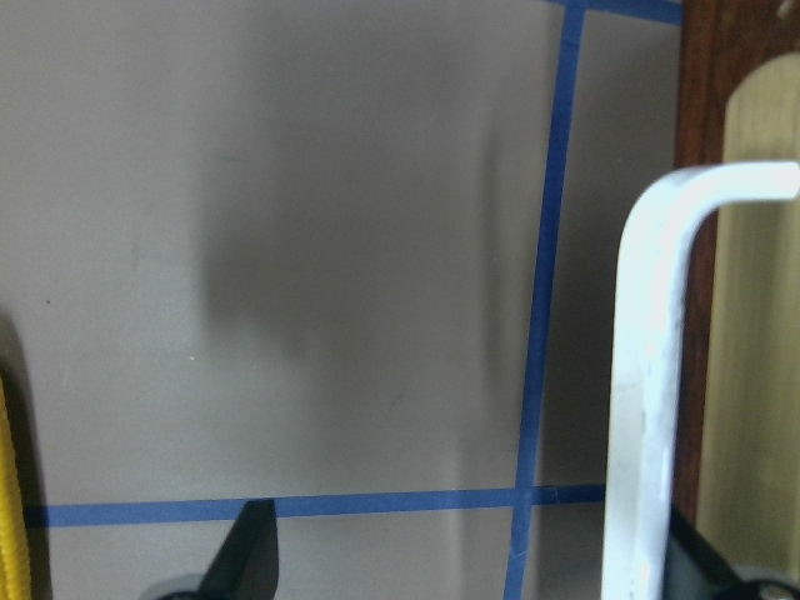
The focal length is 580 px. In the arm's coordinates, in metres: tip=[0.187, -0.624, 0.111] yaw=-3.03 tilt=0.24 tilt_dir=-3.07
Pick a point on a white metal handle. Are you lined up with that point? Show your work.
White metal handle: at (650, 374)
Where the gripper would land: (373, 396)
Offset right in the picture: about 0.040 m
Offset up in the picture: about 0.043 m
Picture right, in the arm's axes = (cos(yaw), sin(yaw)) = (cos(-3.03), sin(-3.03)) = (-0.994, -0.111)
Picture up, in the arm's axes = (-sin(yaw), cos(yaw)) = (0.111, -0.994)
Move = offset right * picture right + offset up * picture up = 0.040 * (-0.994, -0.111) + 0.043 * (0.111, -0.994) = (-0.035, -0.047) m
New position = tip + move = (0.187, -0.624) + (-0.035, -0.047) = (0.152, -0.671) m
Distance to move = sqrt((-0.035)^2 + (-0.047)^2) = 0.059 m
Lined up (within 0.02 m)? 0.059 >= 0.02, so no
